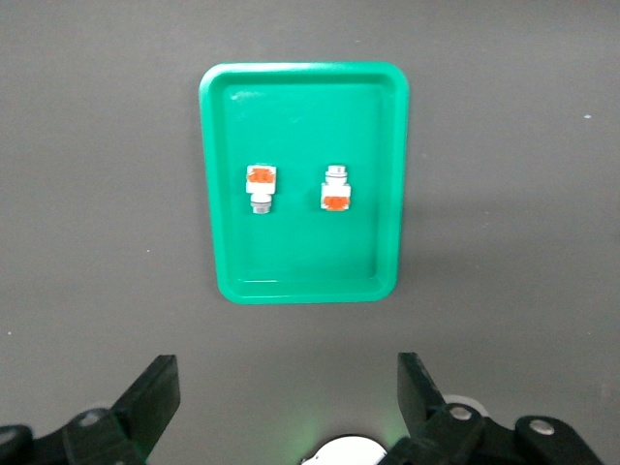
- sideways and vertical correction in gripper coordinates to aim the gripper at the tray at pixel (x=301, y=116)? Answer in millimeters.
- left 5 millimeters, up 194 millimeters
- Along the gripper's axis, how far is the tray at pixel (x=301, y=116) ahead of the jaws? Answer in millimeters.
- 362 millimeters
